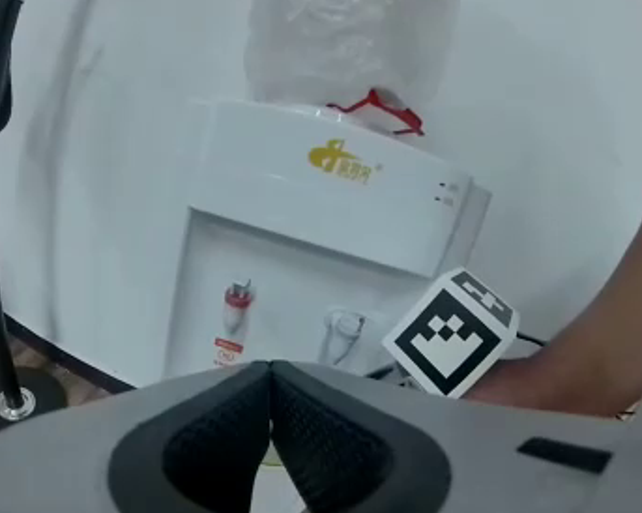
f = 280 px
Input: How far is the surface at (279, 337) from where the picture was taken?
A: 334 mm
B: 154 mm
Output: A
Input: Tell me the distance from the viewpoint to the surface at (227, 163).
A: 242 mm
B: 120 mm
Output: A
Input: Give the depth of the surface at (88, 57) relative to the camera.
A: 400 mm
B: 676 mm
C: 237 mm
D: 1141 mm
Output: A
